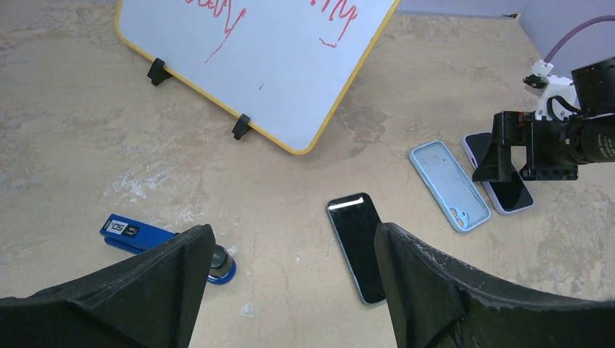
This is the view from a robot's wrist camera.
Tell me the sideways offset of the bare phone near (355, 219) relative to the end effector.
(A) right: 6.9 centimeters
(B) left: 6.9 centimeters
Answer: (A) right: 6.9 centimeters
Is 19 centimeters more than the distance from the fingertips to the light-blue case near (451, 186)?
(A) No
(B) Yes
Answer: (A) No
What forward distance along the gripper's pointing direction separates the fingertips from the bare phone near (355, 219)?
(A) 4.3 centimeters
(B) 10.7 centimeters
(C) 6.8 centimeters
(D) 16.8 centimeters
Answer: (D) 16.8 centimeters
